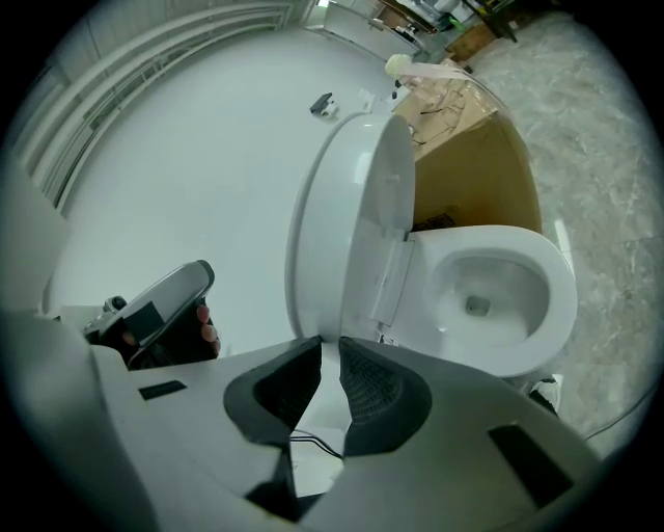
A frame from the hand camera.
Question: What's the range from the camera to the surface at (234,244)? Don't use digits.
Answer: sixty-seven centimetres

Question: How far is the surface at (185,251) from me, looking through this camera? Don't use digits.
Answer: fifty-seven centimetres

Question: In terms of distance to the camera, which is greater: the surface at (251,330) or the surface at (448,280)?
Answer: the surface at (251,330)

